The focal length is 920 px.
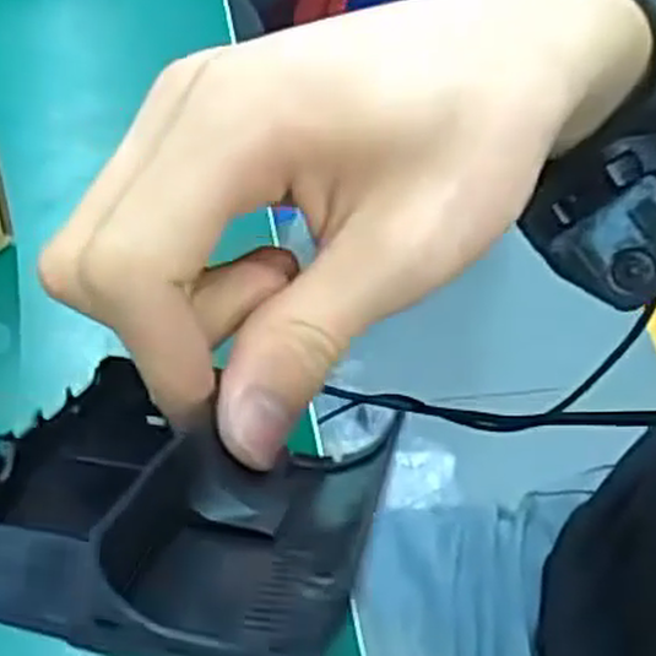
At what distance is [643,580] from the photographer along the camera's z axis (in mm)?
383

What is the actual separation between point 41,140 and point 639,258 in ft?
0.70

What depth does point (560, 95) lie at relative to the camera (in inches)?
8.26

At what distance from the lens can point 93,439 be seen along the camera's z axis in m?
0.18

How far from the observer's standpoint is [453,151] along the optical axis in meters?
0.20

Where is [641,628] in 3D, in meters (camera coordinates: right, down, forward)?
(0.115, 0.113, 0.372)

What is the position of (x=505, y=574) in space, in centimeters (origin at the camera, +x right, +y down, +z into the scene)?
(8.0, 11.5, 45.1)

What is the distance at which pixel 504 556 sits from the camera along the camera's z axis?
458 mm

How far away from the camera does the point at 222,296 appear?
19.5 centimetres

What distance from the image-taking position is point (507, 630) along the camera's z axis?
433 mm

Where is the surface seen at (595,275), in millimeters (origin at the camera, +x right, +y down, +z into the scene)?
(69, -14, 262)

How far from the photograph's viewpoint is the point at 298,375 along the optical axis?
189 millimetres

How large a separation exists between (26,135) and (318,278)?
193mm

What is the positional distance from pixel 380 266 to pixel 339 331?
16 millimetres

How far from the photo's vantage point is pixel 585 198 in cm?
27.4

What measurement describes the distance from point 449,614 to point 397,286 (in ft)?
0.94
